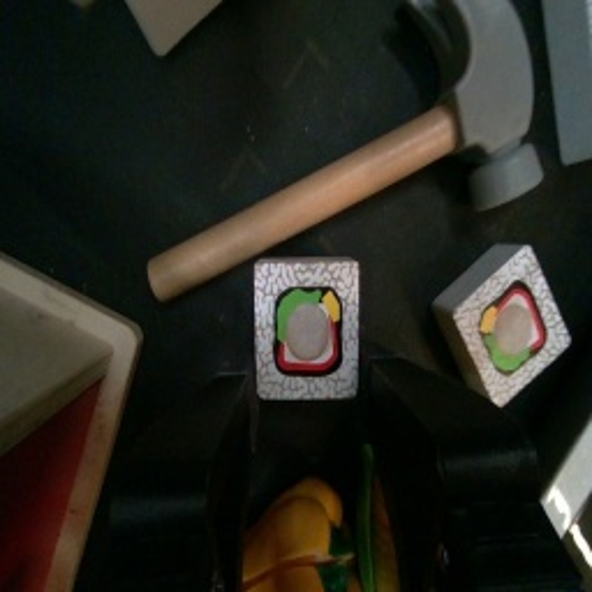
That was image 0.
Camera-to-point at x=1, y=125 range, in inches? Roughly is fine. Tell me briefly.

The point at x=1, y=125 sits 6 in from the camera.

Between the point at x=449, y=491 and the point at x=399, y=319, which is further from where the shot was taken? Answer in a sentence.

From the camera's viewpoint, the farther of the point at x=399, y=319 and the point at x=449, y=491 is the point at x=399, y=319.

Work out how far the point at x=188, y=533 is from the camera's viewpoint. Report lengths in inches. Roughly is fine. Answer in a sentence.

The camera sees the point at x=188, y=533 at a depth of 3 in.

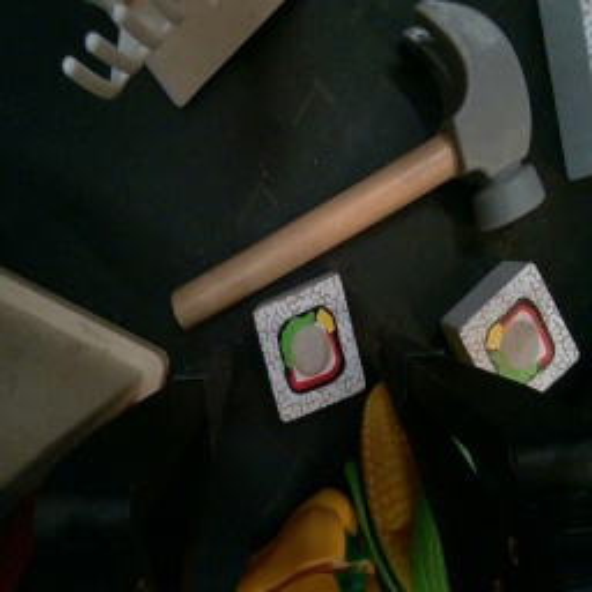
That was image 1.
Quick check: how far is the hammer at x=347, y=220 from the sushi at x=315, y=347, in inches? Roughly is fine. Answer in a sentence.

Measured point to point, the hammer at x=347, y=220 and the sushi at x=315, y=347 are 2 in apart.

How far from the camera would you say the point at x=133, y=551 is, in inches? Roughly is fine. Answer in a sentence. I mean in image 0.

Along the camera's viewing axis, the point at x=133, y=551 is 3 in out.

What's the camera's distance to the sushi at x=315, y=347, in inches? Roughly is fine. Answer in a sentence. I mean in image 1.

The camera sees the sushi at x=315, y=347 at a depth of 6 in.

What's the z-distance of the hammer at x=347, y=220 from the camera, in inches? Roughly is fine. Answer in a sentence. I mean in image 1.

Measured from the camera, the hammer at x=347, y=220 is 6 in away.

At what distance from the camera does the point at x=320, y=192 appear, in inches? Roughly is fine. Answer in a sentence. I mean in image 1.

The point at x=320, y=192 has a depth from the camera of 7 in.

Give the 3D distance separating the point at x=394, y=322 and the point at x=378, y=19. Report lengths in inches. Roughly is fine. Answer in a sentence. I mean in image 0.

The point at x=378, y=19 lies at a distance from the point at x=394, y=322 of about 4 in.

